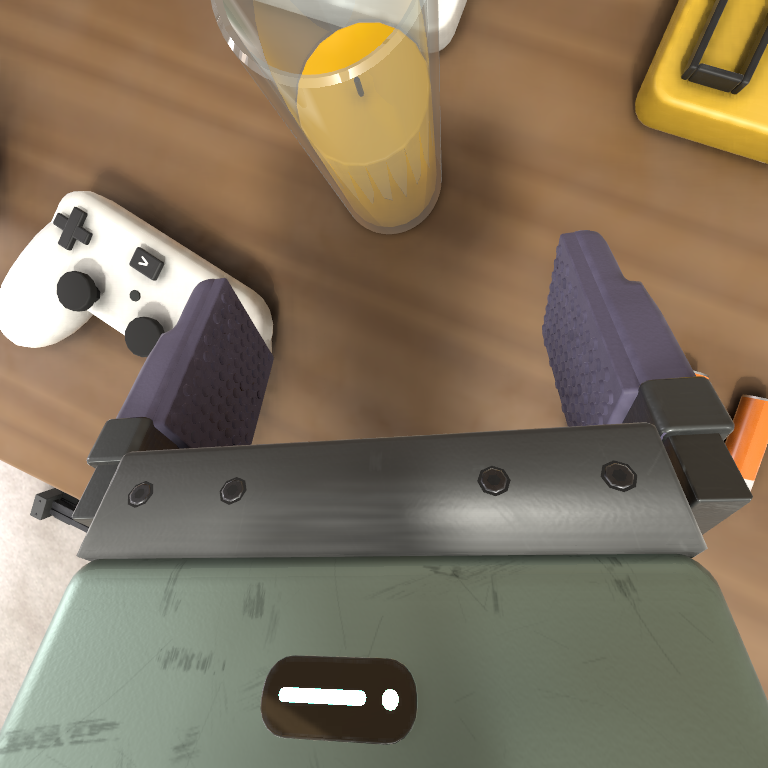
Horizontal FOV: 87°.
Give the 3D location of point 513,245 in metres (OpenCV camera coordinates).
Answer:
(0.068, -0.072, 0.211)

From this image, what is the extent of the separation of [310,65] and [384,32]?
1.11 inches

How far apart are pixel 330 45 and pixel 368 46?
1.4cm

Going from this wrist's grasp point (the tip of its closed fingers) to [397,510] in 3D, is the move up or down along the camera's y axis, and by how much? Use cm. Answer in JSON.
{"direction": "down", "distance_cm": 4.4}

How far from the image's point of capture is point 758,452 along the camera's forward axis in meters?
0.188

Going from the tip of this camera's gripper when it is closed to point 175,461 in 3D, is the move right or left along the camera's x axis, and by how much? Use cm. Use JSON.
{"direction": "left", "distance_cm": 4.1}

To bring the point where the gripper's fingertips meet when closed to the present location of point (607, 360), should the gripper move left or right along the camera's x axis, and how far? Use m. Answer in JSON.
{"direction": "right", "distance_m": 0.042}

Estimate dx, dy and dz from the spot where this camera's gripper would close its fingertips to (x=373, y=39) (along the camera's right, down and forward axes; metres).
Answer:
(-0.006, -0.096, 0.013)

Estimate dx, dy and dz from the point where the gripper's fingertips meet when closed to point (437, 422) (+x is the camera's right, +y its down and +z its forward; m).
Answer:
(0.027, 0.046, 0.095)

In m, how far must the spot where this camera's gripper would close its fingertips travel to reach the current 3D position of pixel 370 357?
0.100

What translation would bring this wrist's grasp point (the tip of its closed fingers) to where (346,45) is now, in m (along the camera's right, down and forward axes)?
(-0.016, -0.095, 0.014)

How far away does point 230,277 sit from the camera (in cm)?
21.5

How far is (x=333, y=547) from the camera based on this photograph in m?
0.060

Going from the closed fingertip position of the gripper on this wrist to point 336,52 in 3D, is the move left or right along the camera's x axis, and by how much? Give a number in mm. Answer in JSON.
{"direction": "left", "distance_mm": 20}

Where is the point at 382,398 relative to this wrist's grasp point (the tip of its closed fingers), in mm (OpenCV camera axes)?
(-4, 33, 99)

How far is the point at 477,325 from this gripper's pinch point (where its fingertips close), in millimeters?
100

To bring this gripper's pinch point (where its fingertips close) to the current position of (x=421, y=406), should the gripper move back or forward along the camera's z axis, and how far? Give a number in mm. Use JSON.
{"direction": "forward", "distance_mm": 96}

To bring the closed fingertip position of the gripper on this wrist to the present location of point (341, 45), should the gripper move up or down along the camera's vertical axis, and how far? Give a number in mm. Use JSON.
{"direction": "up", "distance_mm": 95}

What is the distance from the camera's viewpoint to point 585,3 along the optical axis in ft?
0.649
